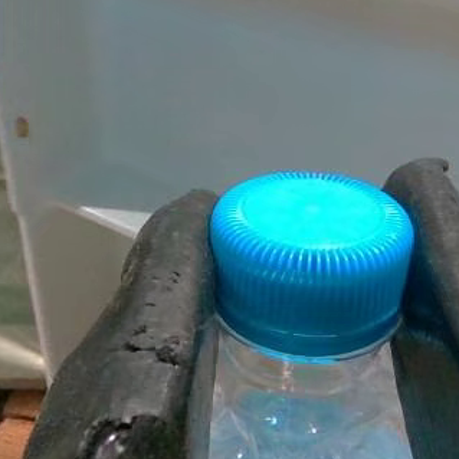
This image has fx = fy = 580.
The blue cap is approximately 1 inch in width.
